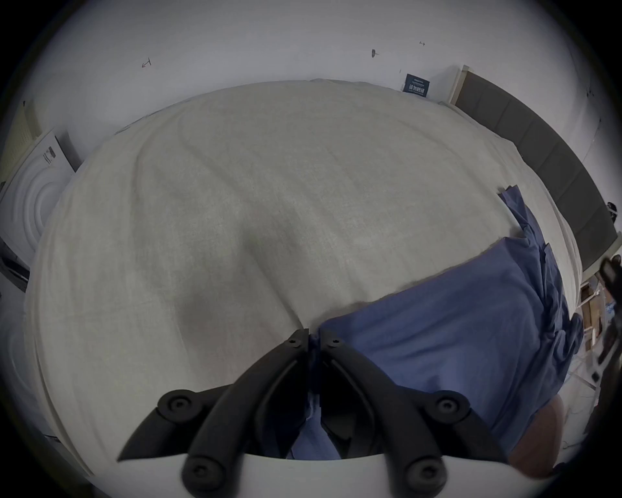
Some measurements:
Estimate the real-world distance between the spot at pixel (x=307, y=122) and the spot at pixel (x=237, y=237). Answer in millimeters. Just the number.
Answer:
245
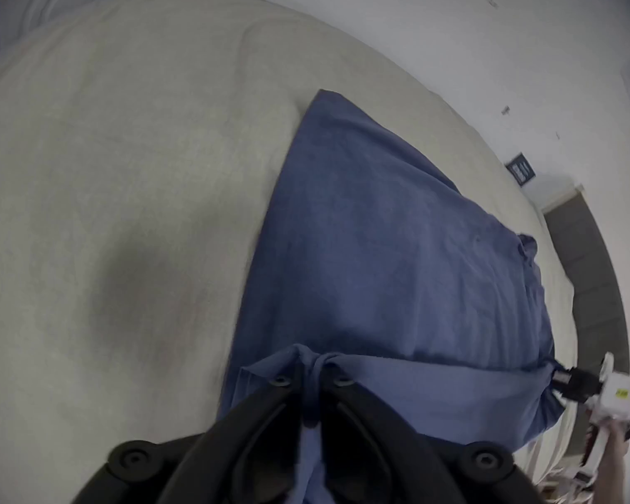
Estimate the real-world distance between the spot at pixel (x=226, y=139) and the spot at pixel (x=266, y=185). Answer in millimeters. Just the number.
Answer:
51
